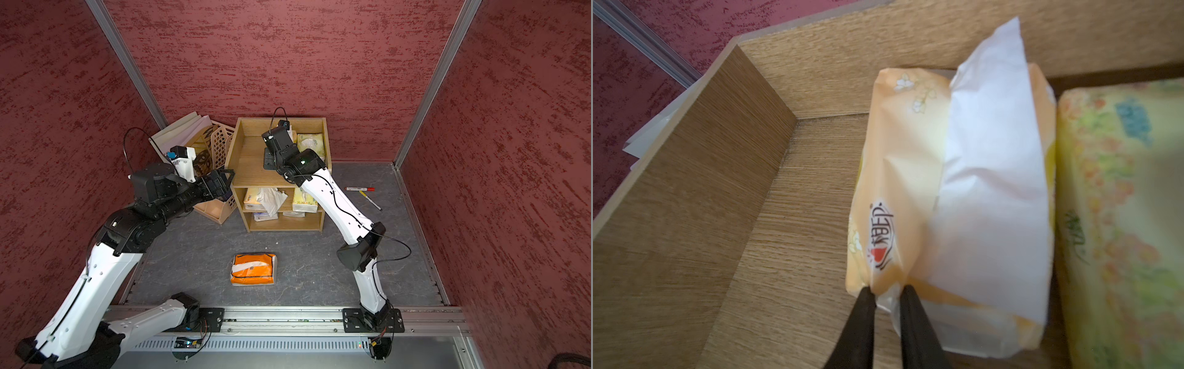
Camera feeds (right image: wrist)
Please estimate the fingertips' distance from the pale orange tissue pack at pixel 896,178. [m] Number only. 0.052
